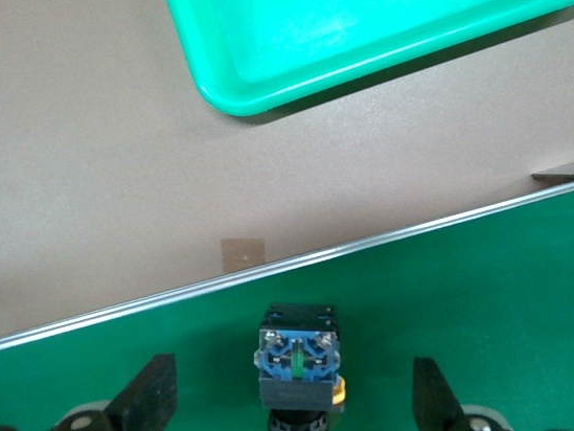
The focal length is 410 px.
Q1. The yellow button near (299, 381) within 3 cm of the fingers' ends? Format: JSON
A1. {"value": true}

